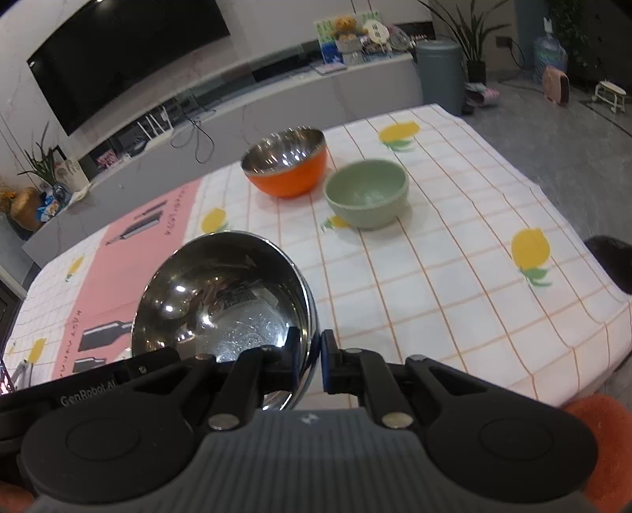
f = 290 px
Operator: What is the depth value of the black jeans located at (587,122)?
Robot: I'd need a view that shows the black jeans, and this one doesn't.
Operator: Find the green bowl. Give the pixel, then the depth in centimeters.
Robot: (367,193), 36.0 cm
